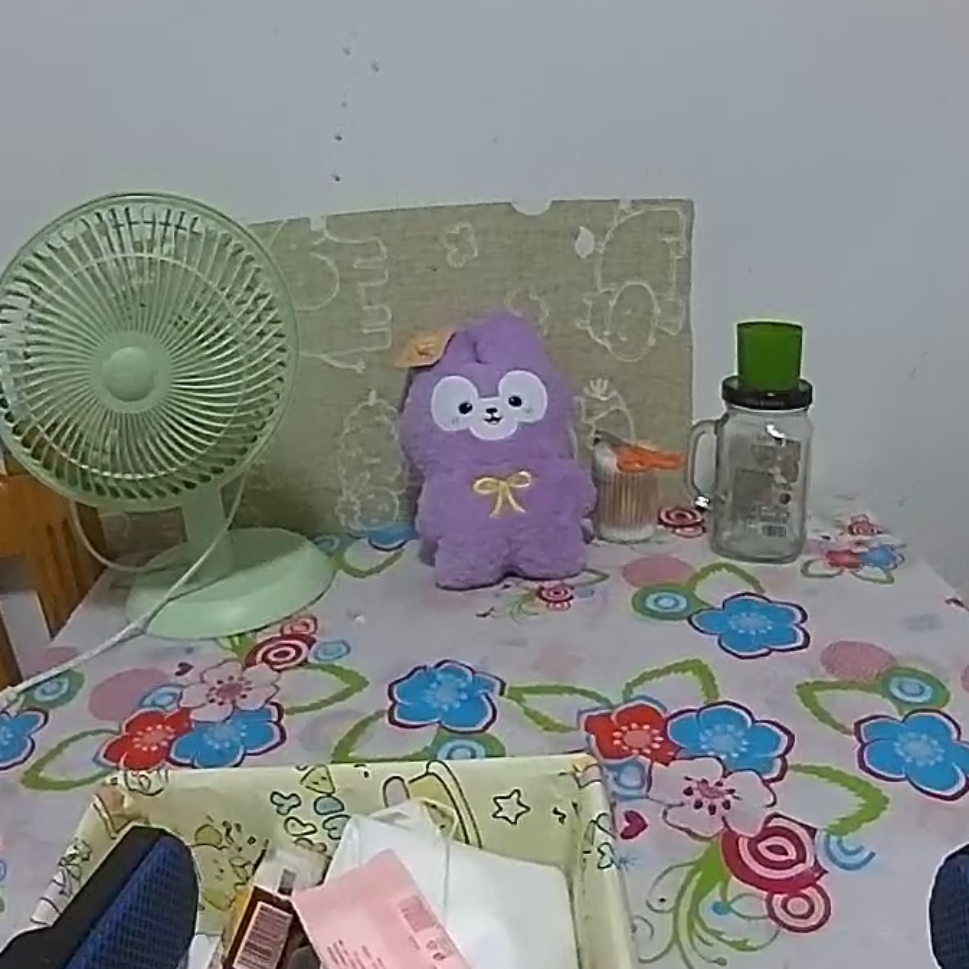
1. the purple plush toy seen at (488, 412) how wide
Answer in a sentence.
That'd be about 12.4 centimetres.
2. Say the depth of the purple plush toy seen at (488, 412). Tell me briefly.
Around 67.5 centimetres.
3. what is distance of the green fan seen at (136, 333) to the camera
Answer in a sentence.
I'd estimate 48.5 centimetres.
